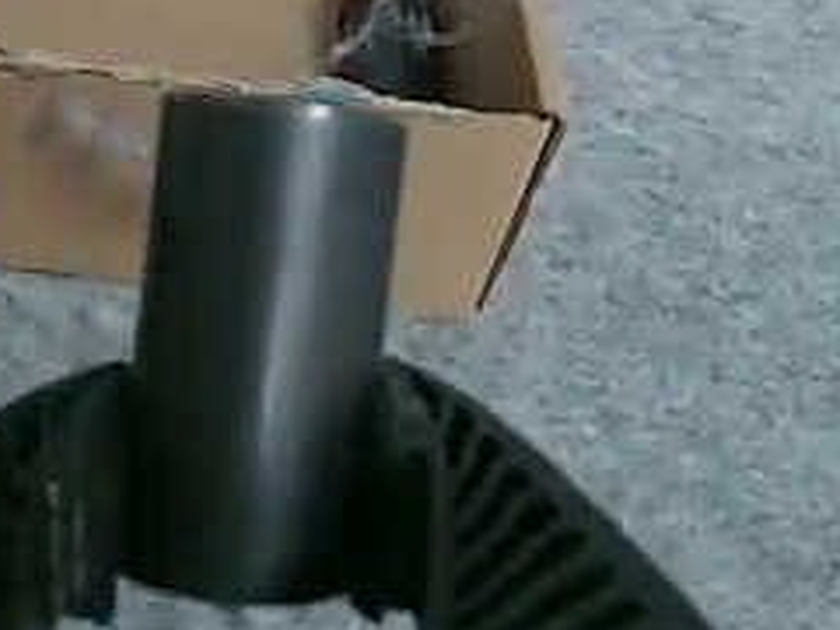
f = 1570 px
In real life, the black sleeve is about 39 millimetres long.
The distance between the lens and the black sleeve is 122 millimetres.
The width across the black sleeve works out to 20 millimetres.
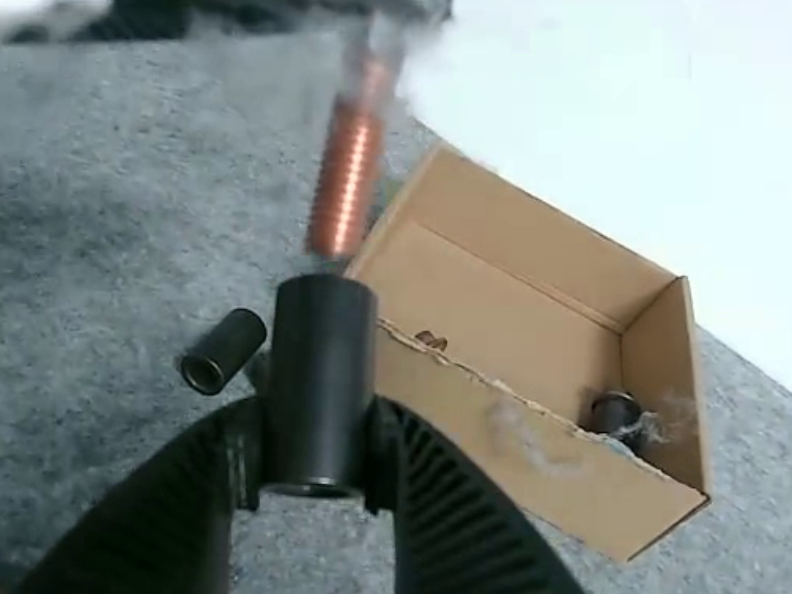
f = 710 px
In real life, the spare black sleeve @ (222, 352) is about 37 millimetres long.
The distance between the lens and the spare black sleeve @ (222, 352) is 256 millimetres.
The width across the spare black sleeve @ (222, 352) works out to 19 millimetres.
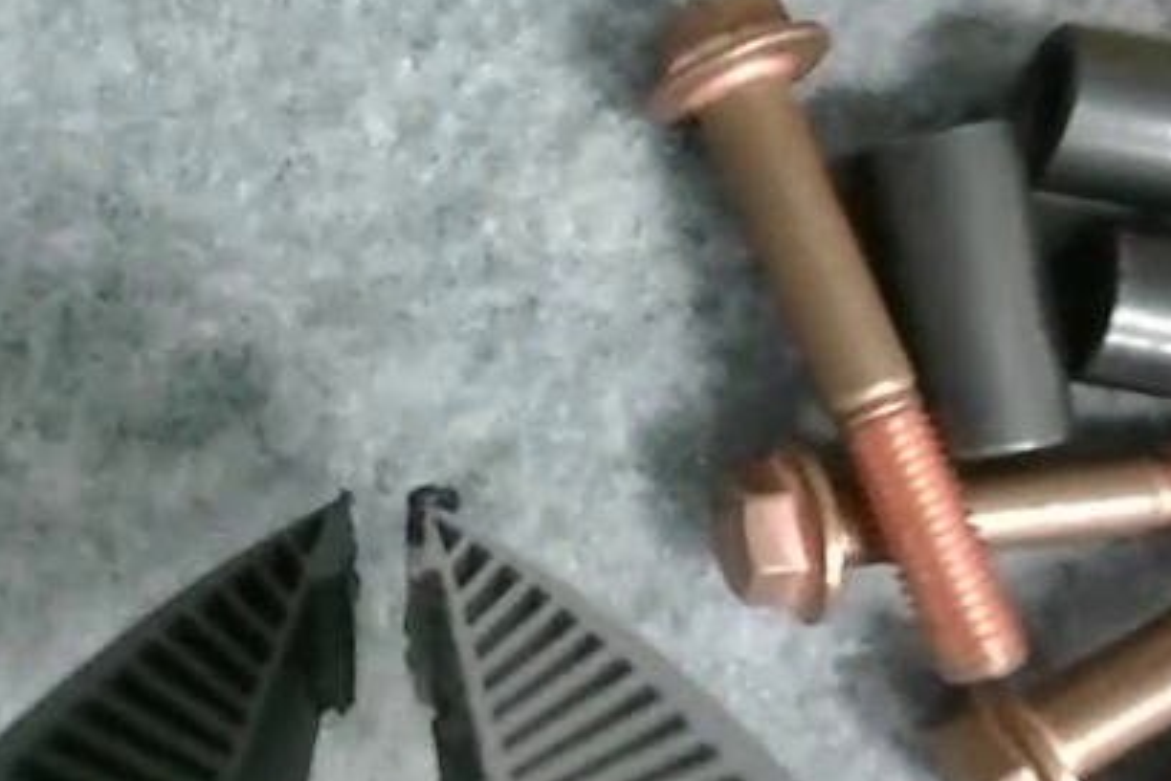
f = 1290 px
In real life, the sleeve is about 34 millimetres long.
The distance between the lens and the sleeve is 135 millimetres.
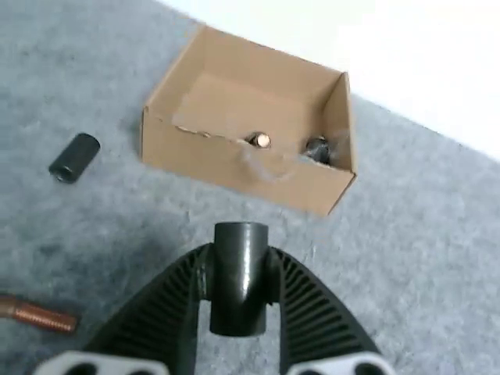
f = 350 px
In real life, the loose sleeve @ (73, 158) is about 38 millimetres long.
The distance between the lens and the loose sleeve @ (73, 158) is 230 millimetres.
